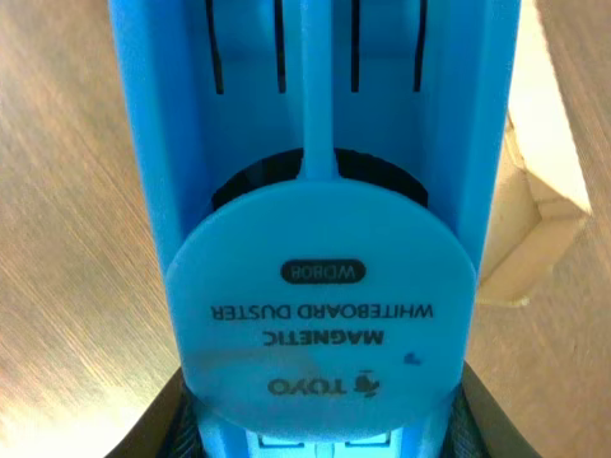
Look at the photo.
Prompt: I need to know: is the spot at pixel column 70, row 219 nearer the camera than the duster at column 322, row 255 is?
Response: no

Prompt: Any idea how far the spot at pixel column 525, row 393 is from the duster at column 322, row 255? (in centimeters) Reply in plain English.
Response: It comes to 44.0 cm.

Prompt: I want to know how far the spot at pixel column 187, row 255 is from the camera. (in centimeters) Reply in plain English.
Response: Looks like 6.3 cm.

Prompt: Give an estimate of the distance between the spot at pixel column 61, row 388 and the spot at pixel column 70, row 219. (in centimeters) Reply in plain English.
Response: Estimated: 13.8 cm.

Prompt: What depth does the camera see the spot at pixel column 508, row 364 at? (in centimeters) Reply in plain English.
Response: About 39.9 cm.

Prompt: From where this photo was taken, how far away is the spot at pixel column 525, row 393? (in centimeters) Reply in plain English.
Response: Maybe 40.6 cm.

